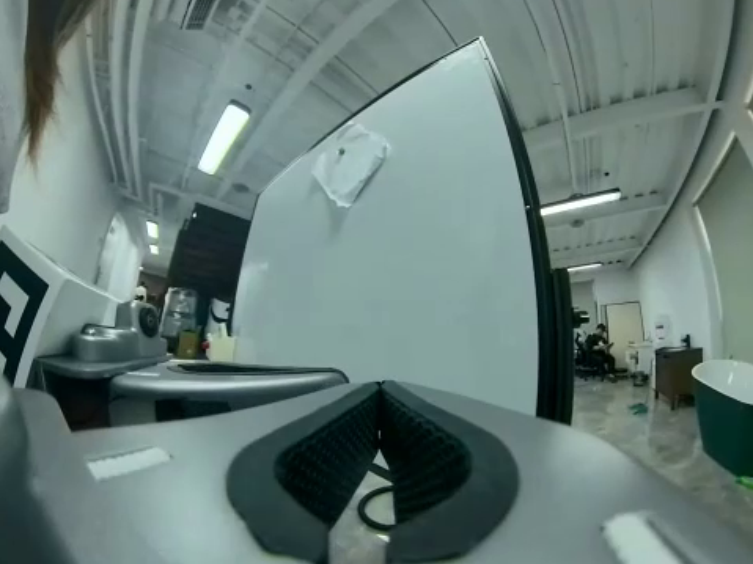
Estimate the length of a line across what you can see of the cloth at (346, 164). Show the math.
Actual span ≈ 20.0 cm
Edge pixels: (325, 194), (371, 130)
Apparent span = √((371 − 325)² + (194 − 130)²) = 79 px
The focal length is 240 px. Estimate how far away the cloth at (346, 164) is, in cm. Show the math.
Distance = focal length × actual span ÷ apparent span = 240 × 20.0 ÷ 79 = 60.8 cm
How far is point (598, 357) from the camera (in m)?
3.676
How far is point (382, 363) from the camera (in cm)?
36.9
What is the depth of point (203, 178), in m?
2.478
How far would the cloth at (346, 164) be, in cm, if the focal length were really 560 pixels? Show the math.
Distance = focal length × actual span ÷ apparent span = 560 × 20.0 ÷ 79 = 141.8 cm
